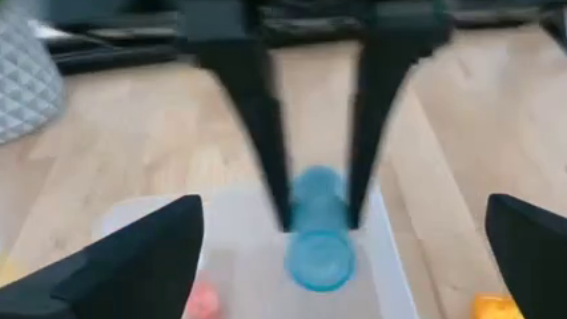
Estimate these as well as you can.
* **depth diff the spot at (563, 95) - the spot at (402, 4):** 27 centimeters
* **the spot at (414, 290) distance from lens:** 30 centimeters
* **sensor-to-spot at (250, 157) distance:** 41 centimeters
* **more distant of the spot at (376, 213) / the spot at (84, 9):** the spot at (376, 213)
* **camera depth of the spot at (438, 97):** 44 centimeters
